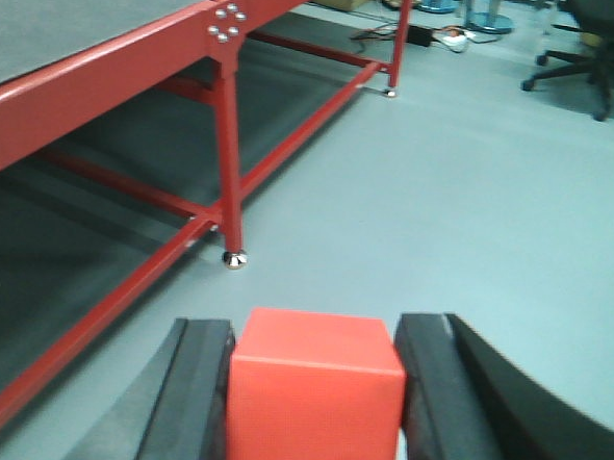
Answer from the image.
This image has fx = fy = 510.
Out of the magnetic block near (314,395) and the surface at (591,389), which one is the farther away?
surface at (591,389)
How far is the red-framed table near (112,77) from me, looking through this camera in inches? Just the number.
34.2
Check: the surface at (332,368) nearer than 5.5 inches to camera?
yes
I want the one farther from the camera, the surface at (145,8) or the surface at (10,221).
surface at (10,221)
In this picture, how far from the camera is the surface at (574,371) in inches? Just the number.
53.0
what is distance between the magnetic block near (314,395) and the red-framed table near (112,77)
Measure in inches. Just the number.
35.0
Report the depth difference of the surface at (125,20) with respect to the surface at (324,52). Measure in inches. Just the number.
-63.8
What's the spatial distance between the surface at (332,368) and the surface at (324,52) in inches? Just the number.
103.6
